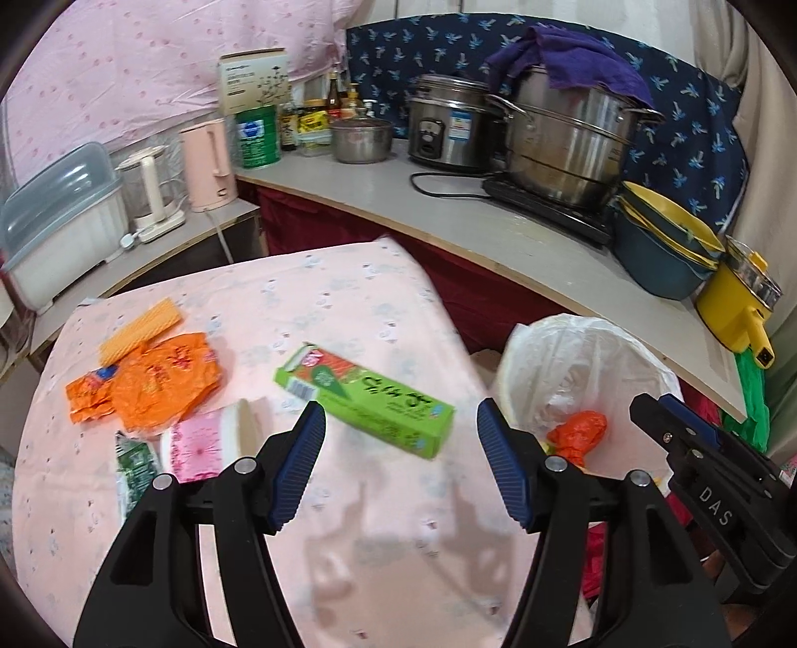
Q1. Which side should I shove the orange wrapper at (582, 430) from, right or left, so it slides out of the frame across the more distant side edge?
A1. right

Q2. Compared with the spot now at the image centre, does the orange wrapper slip out of the picture earlier or later when the camera turns right?
A2. later

